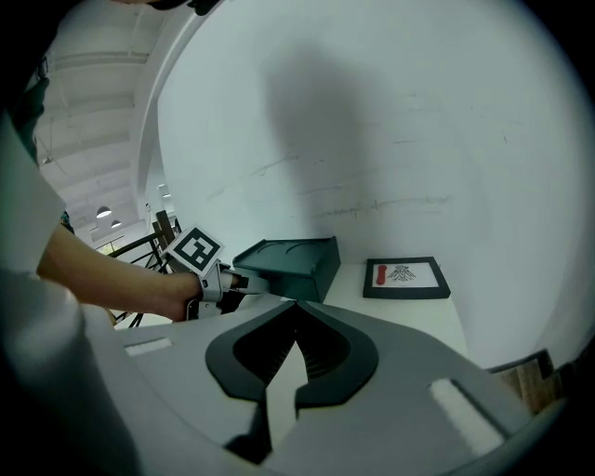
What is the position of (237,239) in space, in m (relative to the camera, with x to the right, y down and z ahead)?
(-0.241, 0.018, 0.530)

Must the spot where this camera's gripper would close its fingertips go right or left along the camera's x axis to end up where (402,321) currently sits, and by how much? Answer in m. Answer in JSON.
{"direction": "right", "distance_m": 0.160}

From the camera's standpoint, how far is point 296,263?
0.911 ft

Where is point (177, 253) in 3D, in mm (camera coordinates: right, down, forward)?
(-166, 25, 157)

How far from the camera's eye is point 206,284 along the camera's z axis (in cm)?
17.2

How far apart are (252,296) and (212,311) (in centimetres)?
14.4

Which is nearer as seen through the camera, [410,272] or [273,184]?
[410,272]

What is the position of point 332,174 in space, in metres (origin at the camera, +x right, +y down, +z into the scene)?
(0.072, -0.129, 0.281)

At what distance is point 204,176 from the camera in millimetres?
497

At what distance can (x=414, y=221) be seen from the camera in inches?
9.23

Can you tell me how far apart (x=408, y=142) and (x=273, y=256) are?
0.370 meters

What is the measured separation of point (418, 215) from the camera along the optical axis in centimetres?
22.6

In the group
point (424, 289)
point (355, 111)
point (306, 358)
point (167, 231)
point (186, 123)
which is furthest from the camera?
point (167, 231)

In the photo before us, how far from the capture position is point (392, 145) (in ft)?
0.673

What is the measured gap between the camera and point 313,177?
30.3 cm

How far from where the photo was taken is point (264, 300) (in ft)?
0.969

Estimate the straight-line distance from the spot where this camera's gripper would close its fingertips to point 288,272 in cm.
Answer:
15.0

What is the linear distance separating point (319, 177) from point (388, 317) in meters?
0.297

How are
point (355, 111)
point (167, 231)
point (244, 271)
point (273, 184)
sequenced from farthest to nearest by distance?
point (167, 231) → point (273, 184) → point (244, 271) → point (355, 111)

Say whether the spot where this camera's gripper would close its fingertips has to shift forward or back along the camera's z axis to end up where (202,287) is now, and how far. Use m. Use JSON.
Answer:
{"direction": "forward", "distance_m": 0.058}

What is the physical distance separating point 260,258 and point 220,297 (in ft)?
0.517

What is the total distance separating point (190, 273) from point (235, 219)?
1.152ft

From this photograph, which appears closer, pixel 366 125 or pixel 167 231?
pixel 366 125

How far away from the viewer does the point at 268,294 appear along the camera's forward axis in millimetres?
310

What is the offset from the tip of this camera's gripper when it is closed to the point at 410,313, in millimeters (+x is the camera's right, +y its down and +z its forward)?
(177, 67, 57)

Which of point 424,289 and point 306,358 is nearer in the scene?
point 306,358

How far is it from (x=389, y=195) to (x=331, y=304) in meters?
0.236
